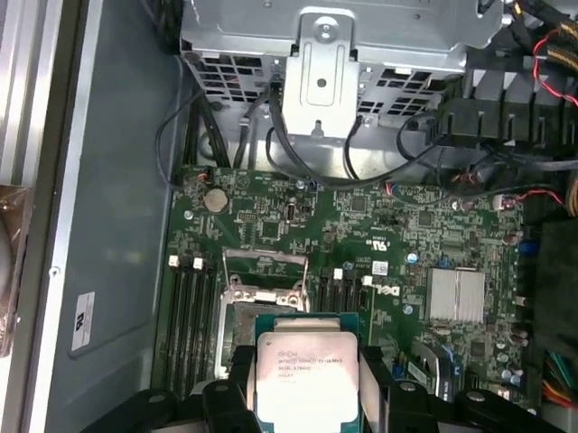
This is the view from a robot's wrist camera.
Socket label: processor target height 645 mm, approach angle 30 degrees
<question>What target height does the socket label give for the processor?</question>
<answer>645 mm</answer>
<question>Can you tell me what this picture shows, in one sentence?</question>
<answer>A gripper holds a silvery processor over a green Dell motherboard inside an open metal computer case.</answer>
<question>Does the camera see the point at (546, 195) at a greater distance than the point at (221, 401)?</question>
<answer>yes</answer>
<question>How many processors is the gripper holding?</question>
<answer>The gripper is holding one processor.</answer>
<question>How far apart, point to point, are the cpu @ (306, 373) and the point at (347, 69) in metres?</question>
<answer>Approximately 0.187 meters.</answer>
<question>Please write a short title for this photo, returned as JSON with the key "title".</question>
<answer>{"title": "Gripper Holding a Processor Above a Dell Motherboard"}</answer>
<question>Nearer to camera: the point at (417, 96), or the point at (347, 69)?</question>
<answer>The point at (347, 69), I think.</answer>
<question>How far does the cpu @ (306, 373) lie from the point of view of this shot in metres?</question>
<answer>It's about 0.151 meters away.</answer>
